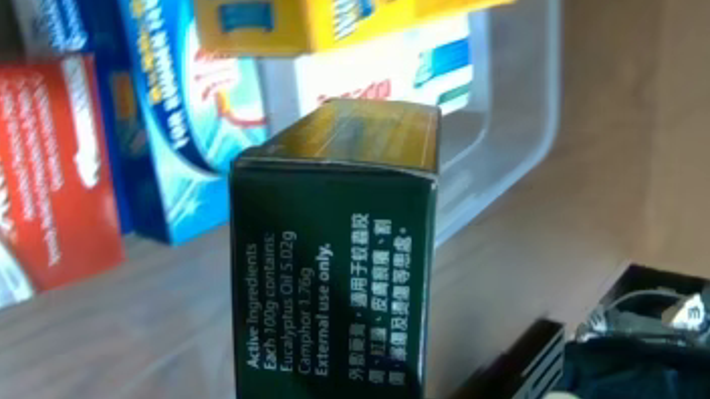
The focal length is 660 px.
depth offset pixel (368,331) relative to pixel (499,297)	-49.1 cm
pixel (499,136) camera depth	33.9 cm
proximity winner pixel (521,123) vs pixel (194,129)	pixel (194,129)
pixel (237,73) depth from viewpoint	25.4 cm
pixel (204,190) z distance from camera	24.7 cm
